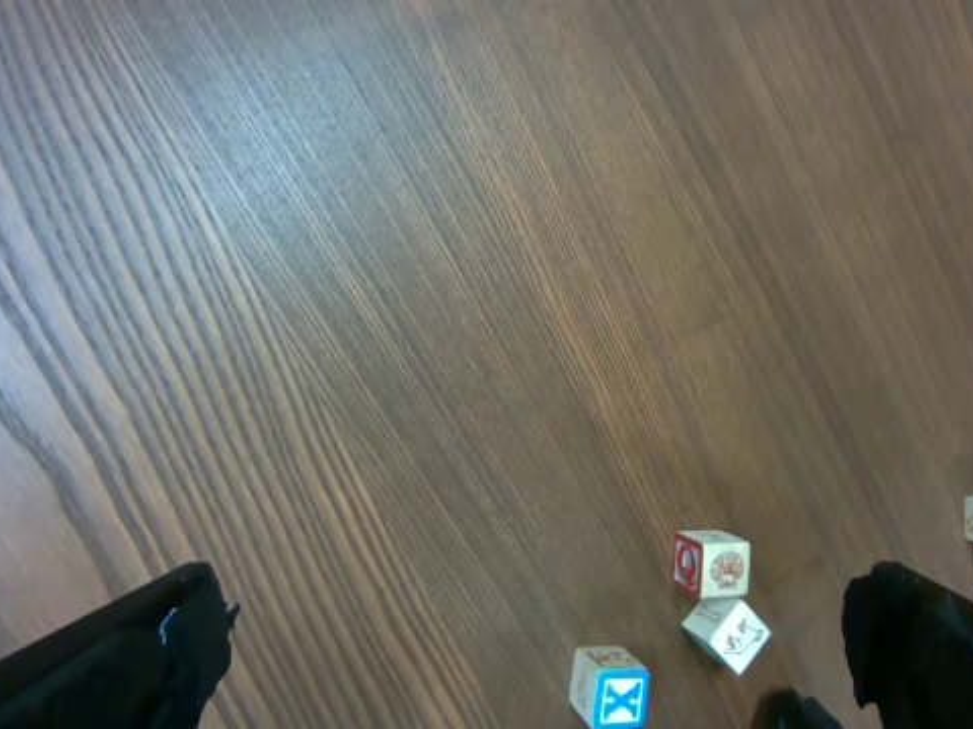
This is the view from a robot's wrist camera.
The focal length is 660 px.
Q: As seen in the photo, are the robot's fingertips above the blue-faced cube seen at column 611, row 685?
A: Yes.
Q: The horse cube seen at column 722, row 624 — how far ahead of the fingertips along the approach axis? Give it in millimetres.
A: The horse cube seen at column 722, row 624 is 185 millimetres ahead.
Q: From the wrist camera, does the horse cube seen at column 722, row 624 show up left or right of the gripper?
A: Easy: right.
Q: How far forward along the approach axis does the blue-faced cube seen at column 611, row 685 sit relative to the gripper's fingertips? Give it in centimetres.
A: 15.4 centimetres or so.
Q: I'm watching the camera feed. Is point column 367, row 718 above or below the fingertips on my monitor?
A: Point column 367, row 718 appears below the fingertips in the picture.
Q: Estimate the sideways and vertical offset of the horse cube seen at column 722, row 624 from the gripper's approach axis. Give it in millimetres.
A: You'd move 96 millimetres right and 208 millimetres down.
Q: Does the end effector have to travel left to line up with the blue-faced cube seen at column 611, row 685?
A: No.
